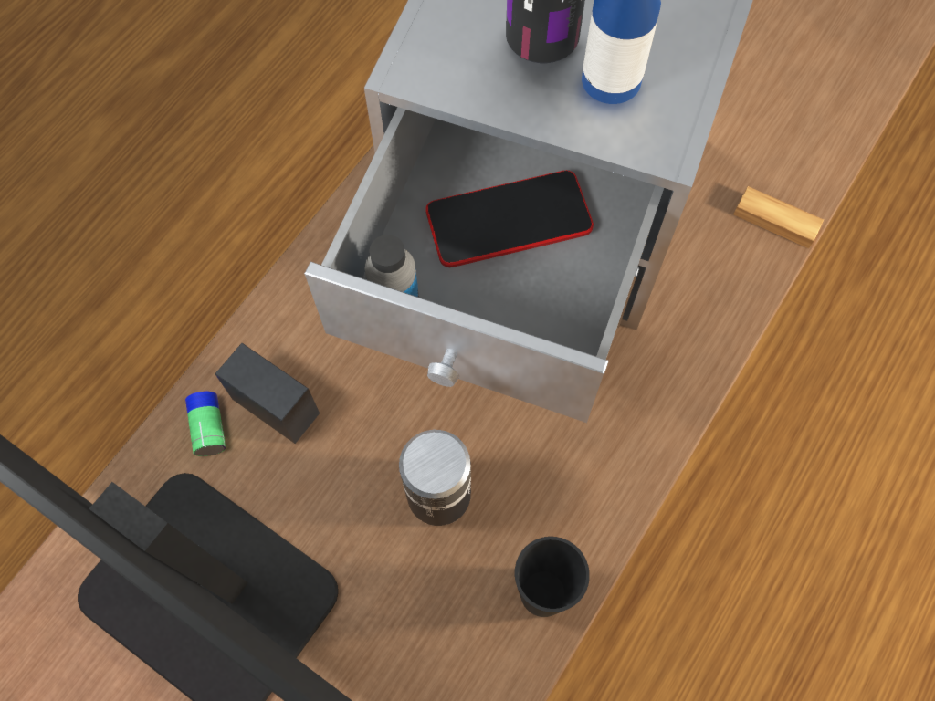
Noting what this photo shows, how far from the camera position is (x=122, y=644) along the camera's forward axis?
0.927m

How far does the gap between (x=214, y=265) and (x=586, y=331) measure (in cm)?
126.3

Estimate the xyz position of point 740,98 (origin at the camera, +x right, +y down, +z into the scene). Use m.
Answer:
(0.337, -0.312, 1.182)

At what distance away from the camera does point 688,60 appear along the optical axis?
0.844 m

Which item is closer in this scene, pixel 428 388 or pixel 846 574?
pixel 428 388

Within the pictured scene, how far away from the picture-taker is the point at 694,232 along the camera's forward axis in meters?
1.110

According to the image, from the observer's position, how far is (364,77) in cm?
215.5

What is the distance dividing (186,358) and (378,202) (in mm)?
1124

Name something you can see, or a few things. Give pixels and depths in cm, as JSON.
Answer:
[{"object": "phone", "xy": [509, 218], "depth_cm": 93.0}, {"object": "cup", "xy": [551, 576], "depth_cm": 95.4}]

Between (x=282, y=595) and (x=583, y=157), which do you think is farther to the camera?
(x=282, y=595)

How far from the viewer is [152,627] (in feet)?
3.058

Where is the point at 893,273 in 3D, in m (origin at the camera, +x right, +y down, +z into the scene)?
(0.871, -0.158, 1.954)

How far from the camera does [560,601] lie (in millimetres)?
945

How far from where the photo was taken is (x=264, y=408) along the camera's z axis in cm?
94.7

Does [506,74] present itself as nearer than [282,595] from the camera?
Yes

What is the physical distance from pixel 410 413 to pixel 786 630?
100.1 cm

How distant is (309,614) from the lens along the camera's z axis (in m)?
0.936

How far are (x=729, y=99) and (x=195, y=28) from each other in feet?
4.815
